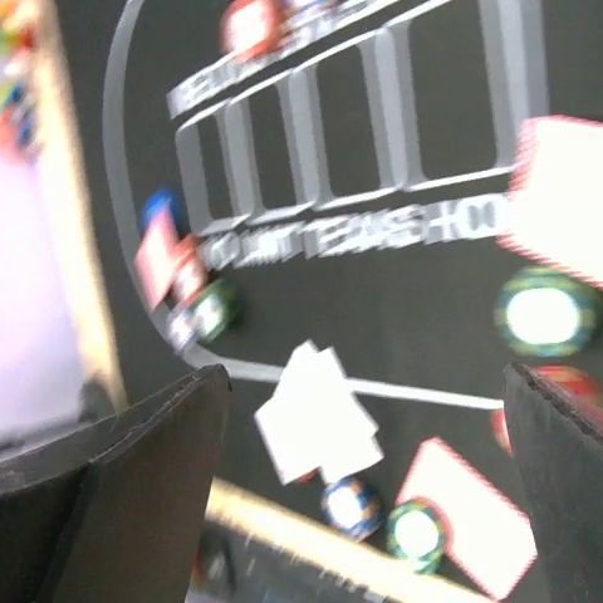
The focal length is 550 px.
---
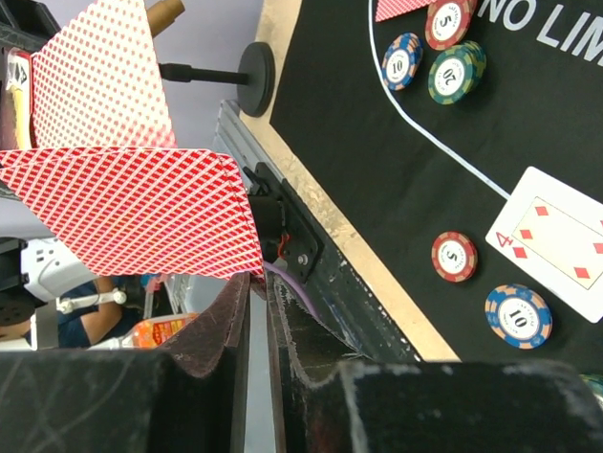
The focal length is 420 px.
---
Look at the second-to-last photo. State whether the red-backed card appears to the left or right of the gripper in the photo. right
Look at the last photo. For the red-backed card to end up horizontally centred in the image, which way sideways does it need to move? right
